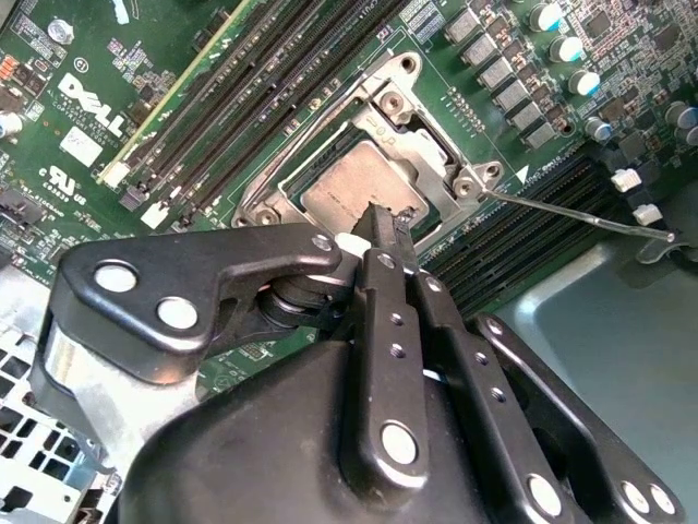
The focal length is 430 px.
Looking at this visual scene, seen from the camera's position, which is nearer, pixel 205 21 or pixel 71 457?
pixel 205 21

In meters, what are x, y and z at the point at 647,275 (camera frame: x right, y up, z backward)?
(0.124, -0.007, -0.177)

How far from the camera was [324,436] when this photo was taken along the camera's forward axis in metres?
0.07

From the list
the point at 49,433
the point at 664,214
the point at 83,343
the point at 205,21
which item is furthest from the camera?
the point at 49,433

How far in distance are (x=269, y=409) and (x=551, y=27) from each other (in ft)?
0.51

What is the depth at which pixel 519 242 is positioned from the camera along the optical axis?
195mm

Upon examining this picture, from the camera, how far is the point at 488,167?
177 millimetres

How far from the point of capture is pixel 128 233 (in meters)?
0.19

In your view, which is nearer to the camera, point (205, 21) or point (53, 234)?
point (205, 21)

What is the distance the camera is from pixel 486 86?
15.6 centimetres

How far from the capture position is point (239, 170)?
0.17 metres

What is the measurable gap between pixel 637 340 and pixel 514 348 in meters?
0.09

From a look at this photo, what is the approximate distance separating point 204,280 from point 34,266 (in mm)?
171

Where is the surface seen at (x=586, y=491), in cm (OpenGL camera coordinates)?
(4.7, -4.5, -8.4)

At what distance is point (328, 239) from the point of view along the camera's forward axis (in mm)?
116

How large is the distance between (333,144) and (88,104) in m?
0.09

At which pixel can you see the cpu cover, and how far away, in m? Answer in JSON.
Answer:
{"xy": [434, 146], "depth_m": 0.165}

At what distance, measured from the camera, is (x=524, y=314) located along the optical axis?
207mm
